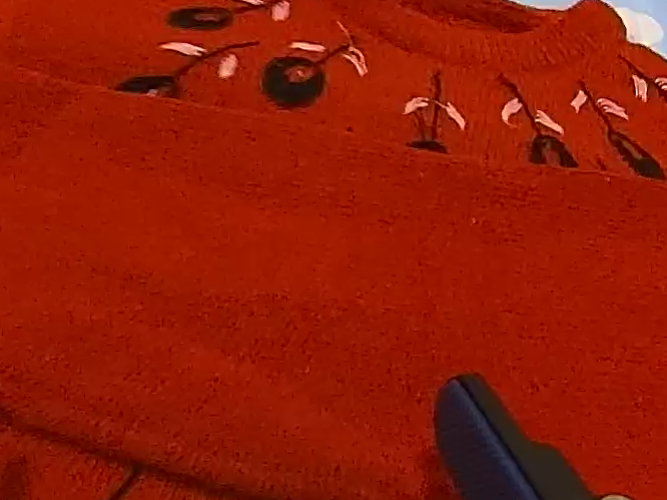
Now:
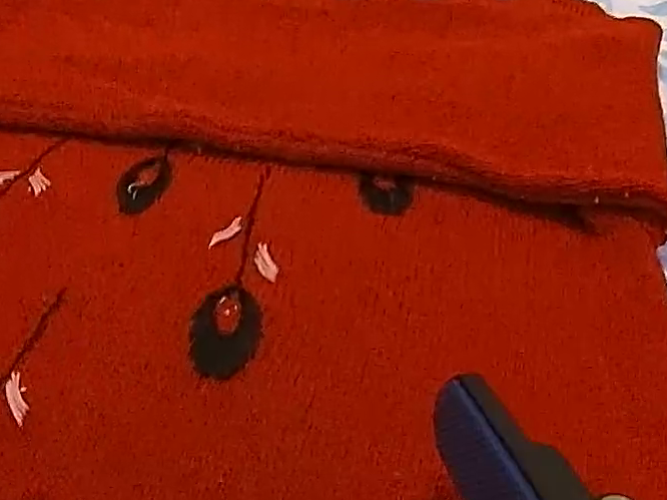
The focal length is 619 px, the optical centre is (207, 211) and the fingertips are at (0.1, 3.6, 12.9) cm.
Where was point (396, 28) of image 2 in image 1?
[621, 236]
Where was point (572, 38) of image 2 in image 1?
out of view
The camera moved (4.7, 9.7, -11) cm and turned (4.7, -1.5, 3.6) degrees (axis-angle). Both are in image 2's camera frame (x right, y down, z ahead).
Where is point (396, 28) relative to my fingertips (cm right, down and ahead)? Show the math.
In image 1: (621, 236)
Lens distortion: too large to triangulate
Estimated depth ≈ 26.8 cm
Right of the camera ≈ 8.7 cm
Down from the camera ≈ -8.4 cm
From the fingertips = (right, down, depth) - fingertips = (8.7, -8.4, 26.8) - (0.1, 3.6, 12.9) = (8.6, -12.0, 13.9) cm
Is that point where the fingertips would close? no
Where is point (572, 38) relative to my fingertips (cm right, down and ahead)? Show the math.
In image 1: out of view, so can't triangulate
Estimated depth ≈ 25.0 cm
Right of the camera ≈ 17.4 cm
Down from the camera ≈ -8.2 cm
From the fingertips = (right, down, depth) - fingertips = (17.4, -8.2, 25.0) - (0.1, 3.6, 12.9) = (17.3, -11.8, 12.1) cm
Is that point where the fingertips would close? no
